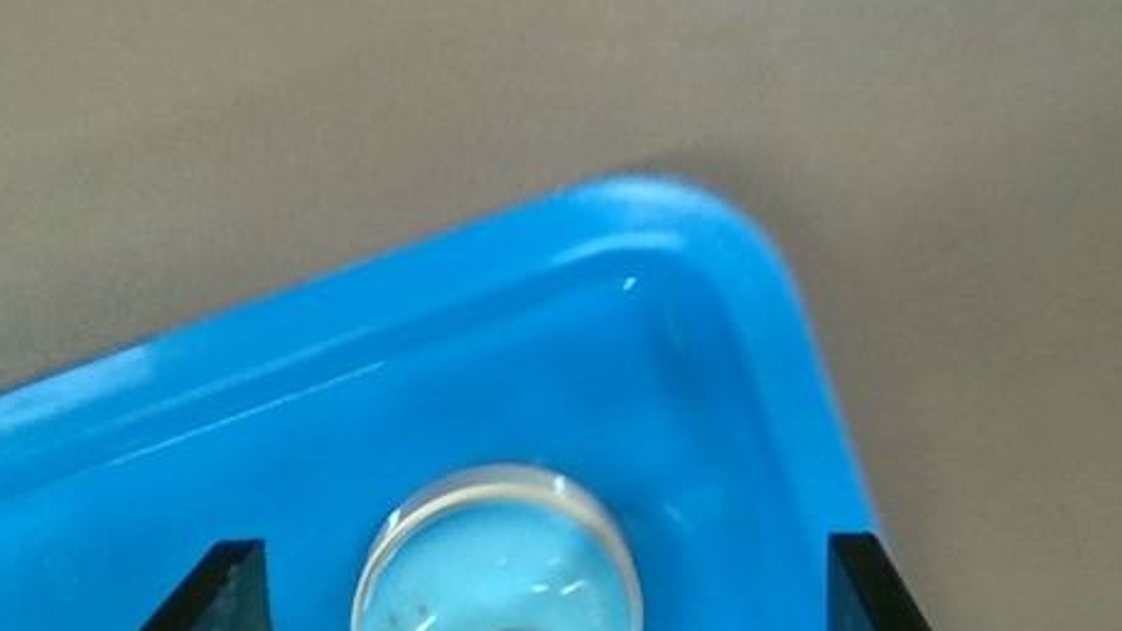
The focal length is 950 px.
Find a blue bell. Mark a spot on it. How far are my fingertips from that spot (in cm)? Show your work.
Where the fingertips would meet: at (547, 553), depth ≈ 16.4 cm
Blue bell: at (502, 622), depth ≈ 18.5 cm
Forward = object depth − fingertip depth = 18.5 − 16.4 = 2.1 cm
Right of the fingertips ≈ -1.0 cm
Down from the fingertips ≈ 2.1 cm
Straight-line distance = √(forward² + right² + down²) = √(2.1² + (-1.0)² + 2.1²) = 3.1 cm
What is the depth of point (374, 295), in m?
0.18
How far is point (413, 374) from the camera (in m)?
0.22
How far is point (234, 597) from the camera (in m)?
0.14
